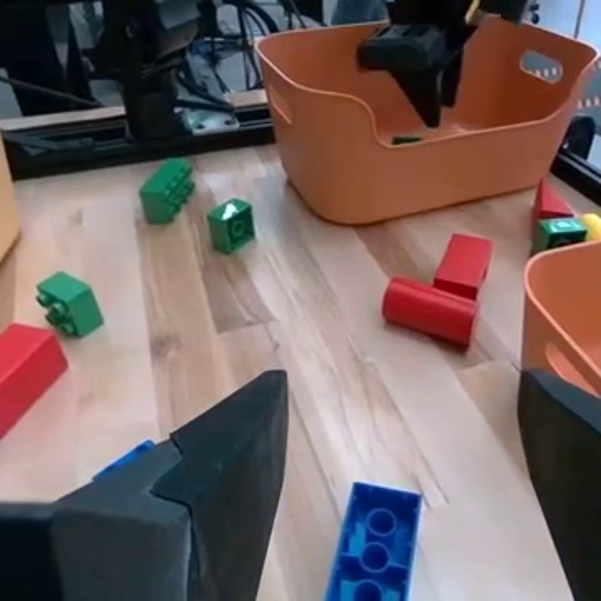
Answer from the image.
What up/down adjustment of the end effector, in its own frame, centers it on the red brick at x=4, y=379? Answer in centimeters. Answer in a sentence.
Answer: The gripper's vertical error to the red brick at x=4, y=379, expressed in its own frame, is 8.5 centimetres down.
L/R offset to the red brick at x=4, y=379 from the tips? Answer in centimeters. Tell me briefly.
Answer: 19.8 centimetres to the left, more or less.
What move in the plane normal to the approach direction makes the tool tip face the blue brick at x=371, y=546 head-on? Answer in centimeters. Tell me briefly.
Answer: Approximately 0.1 centimetres to the left and 12.1 centimetres down.
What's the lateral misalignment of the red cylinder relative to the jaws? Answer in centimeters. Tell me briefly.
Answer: Roughly 4.2 centimetres to the right.
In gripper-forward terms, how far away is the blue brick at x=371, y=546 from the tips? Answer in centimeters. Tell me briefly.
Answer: Roughly 8.3 centimetres ahead of the tips.
